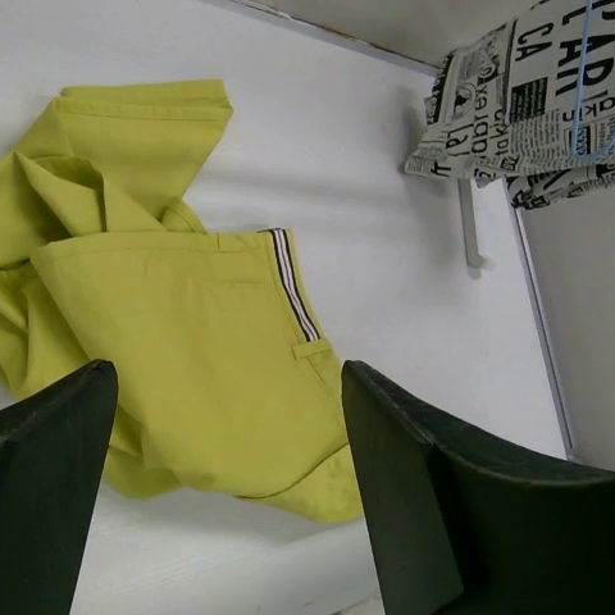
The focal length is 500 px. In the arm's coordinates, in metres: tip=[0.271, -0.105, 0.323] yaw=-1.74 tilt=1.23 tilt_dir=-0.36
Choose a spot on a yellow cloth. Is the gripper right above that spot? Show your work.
Yellow cloth: at (68, 255)
Going straight down, the gripper lands at: (59, 432)
Offset right in the image ≈ -0.018 m
Offset up in the image ≈ 0.122 m
Image right, in the arm's axes = (cos(yaw), sin(yaw)) = (cos(-1.74), sin(-1.74)) = (-0.168, -0.986)
Image up, in the arm's axes = (-sin(yaw), cos(yaw)) = (0.986, -0.168)
Move = offset right × image right + offset up × image up = -0.018 × (-0.168, -0.986) + 0.122 × (0.986, -0.168) = (0.123, -0.003) m
Target = tip + move = (0.271, -0.105) + (0.123, -0.003) = (0.394, -0.108) m
Length of the move = √(0.123² + (-0.003)²) = 0.123 m
Lined up (within 0.02 m)? 0.123 ≥ 0.02, so no
